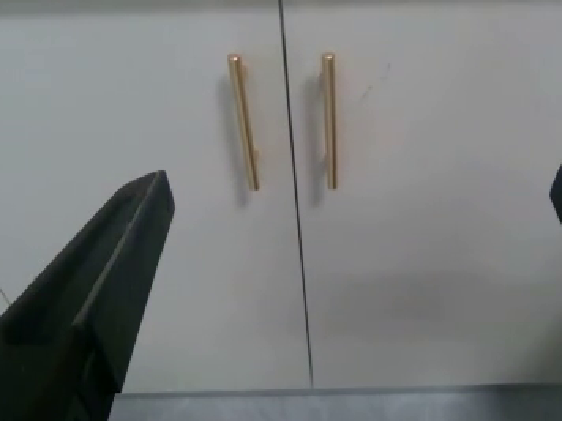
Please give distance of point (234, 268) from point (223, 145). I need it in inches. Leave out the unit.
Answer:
6.7
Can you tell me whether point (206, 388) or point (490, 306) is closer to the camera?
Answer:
point (490, 306)
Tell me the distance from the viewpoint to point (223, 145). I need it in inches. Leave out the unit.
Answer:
19.4
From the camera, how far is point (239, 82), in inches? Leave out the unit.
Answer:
17.3
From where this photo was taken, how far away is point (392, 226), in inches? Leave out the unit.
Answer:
21.8
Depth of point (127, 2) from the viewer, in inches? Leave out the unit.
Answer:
16.1
